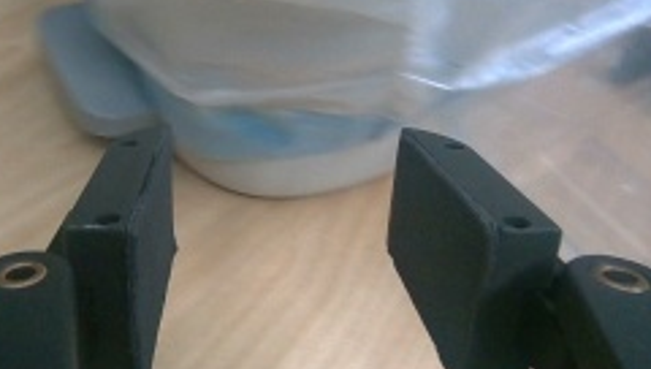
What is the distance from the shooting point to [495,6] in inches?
6.28

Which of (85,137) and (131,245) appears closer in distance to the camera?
(131,245)

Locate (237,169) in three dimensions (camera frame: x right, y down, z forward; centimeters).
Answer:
(-3.4, -0.6, 21.9)

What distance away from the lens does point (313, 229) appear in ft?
0.781

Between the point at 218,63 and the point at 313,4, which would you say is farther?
the point at 218,63

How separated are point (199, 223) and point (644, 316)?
17.3 centimetres

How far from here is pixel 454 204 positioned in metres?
0.088

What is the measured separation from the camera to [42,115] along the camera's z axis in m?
0.225

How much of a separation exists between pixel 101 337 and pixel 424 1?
0.107m

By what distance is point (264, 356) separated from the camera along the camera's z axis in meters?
0.200

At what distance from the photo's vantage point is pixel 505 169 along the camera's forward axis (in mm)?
296

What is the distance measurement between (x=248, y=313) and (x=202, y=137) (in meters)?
0.064

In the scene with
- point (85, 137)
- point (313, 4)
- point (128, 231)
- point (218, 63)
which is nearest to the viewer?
point (128, 231)

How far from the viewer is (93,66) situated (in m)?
0.209

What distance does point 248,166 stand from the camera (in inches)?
8.52

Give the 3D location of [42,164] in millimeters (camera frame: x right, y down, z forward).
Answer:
(-109, -8, 213)

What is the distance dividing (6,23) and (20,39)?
13mm

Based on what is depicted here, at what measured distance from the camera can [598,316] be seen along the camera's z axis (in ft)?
0.224

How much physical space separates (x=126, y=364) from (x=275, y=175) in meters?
0.146

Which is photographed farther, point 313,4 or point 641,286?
point 313,4

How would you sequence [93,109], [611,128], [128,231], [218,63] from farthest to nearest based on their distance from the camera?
[611,128]
[93,109]
[218,63]
[128,231]

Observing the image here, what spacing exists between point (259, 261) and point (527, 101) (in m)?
0.189

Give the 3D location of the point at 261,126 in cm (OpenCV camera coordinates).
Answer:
(-2.1, -1.9, 19.2)
